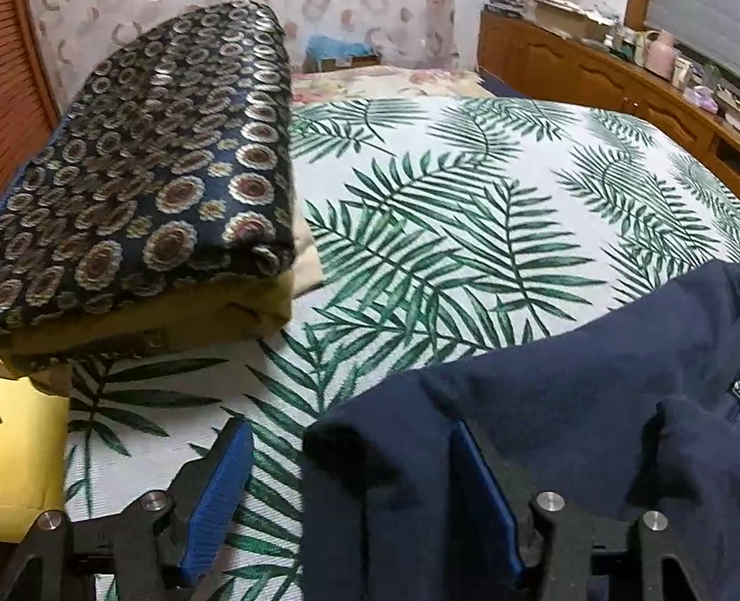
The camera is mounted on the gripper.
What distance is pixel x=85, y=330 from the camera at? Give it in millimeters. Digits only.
109
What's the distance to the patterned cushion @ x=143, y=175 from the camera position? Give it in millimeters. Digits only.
122
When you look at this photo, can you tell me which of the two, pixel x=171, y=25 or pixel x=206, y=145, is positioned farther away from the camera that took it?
pixel x=171, y=25
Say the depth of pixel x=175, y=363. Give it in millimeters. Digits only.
142
